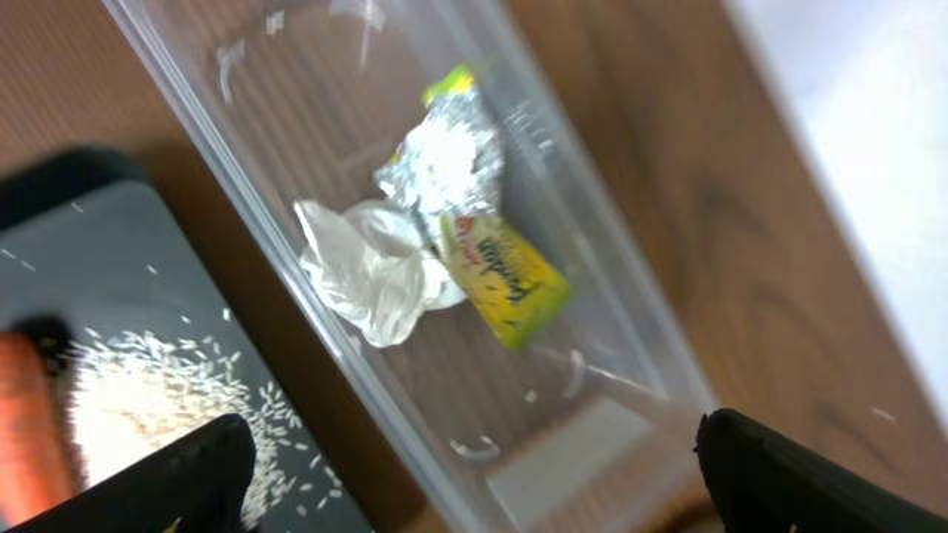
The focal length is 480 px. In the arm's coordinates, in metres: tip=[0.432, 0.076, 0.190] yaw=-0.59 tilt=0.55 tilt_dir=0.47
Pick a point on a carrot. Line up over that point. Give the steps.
Carrot: pixel (34, 467)
Spot straight below the gripper: (384, 336)
Offset right in the image ~ -0.159 m
Offset up in the image ~ -0.059 m
Image right, in the arm's axes = (cos(yaw), sin(yaw)) = (cos(-0.59), sin(-0.59)) = (0.831, -0.556)
Image up, in the arm's axes = (-sin(yaw), cos(yaw)) = (0.556, 0.831)
Move = offset right * image right + offset up * image up = -0.159 * (0.831, -0.556) + (-0.059) * (0.556, 0.831) = (-0.165, 0.039) m
Target = tip + move = (0.432, 0.076) + (-0.165, 0.039) = (0.267, 0.115) m
Distance to move = sqrt((-0.165)**2 + 0.039**2) = 0.170 m
Lined up before the move (within 0.02 m)? 0.170 >= 0.02, so no
